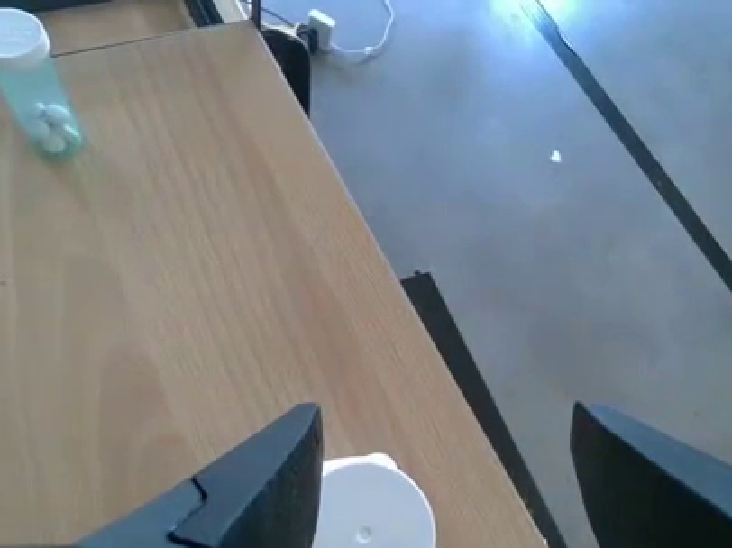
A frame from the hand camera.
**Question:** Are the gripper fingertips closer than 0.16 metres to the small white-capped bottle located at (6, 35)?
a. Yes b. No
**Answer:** b. No

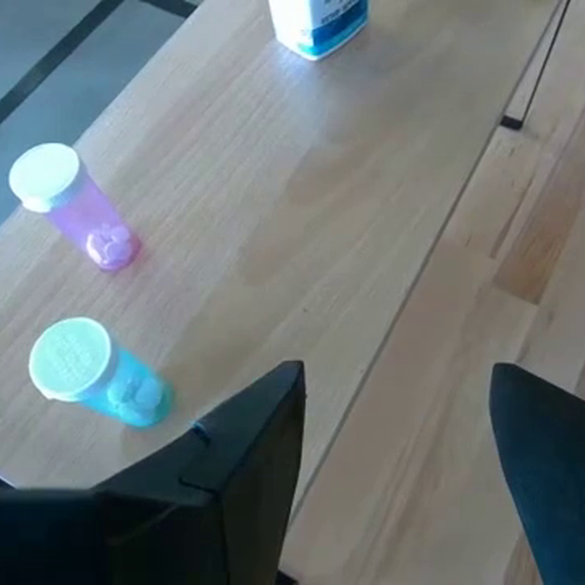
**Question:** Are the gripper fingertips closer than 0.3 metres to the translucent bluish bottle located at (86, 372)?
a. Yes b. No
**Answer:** a. Yes

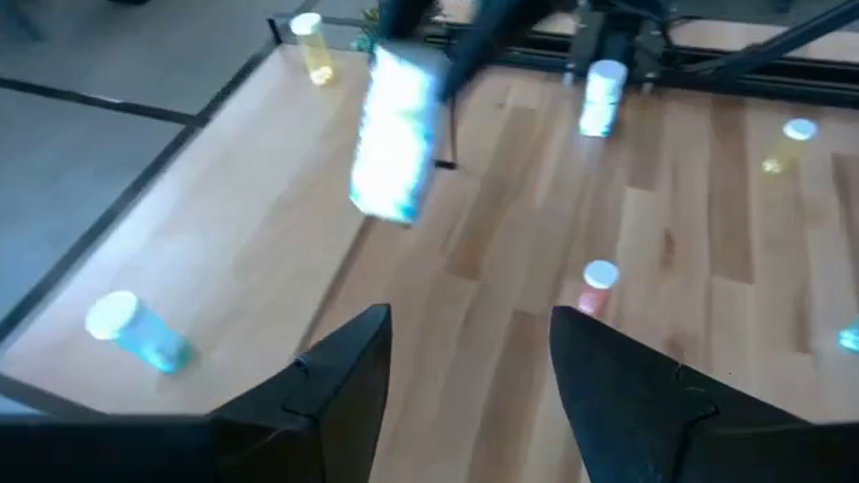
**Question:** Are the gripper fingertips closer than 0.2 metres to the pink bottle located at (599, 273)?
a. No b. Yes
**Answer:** a. No

